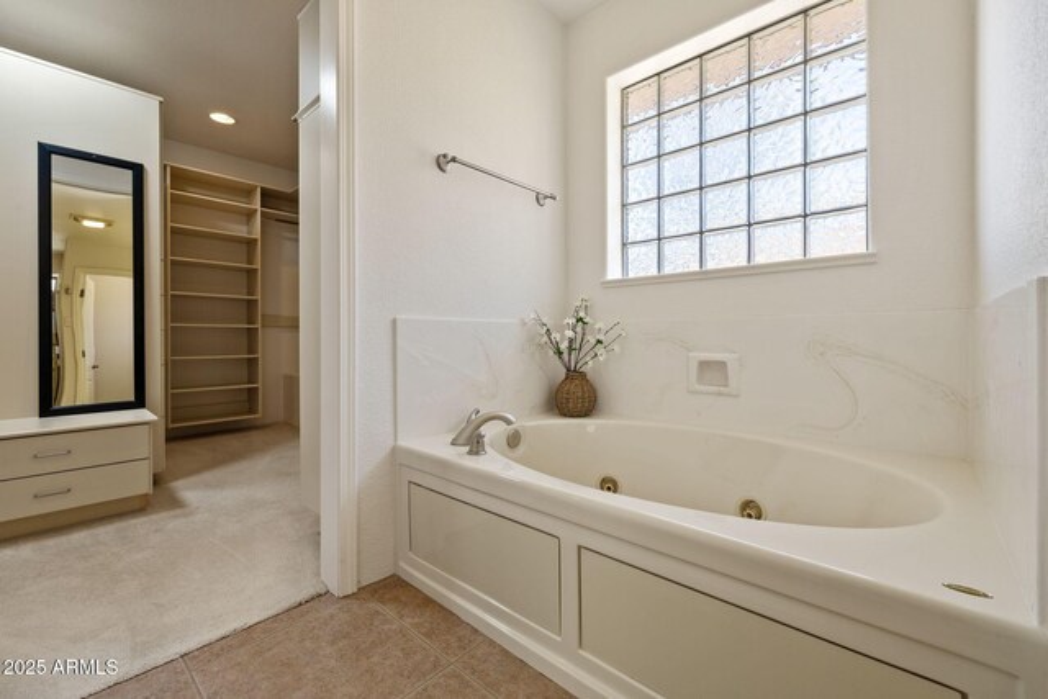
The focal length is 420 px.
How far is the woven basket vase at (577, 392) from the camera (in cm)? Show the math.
Edge pixels: (575, 370), (575, 418)
Real span ≈ 22.6 cm
Span in pixels = 418 - 370 = 48 px
Depth = focal length · real span / span in pixels = 420 · 22.6 / 48 = 197.8 cm
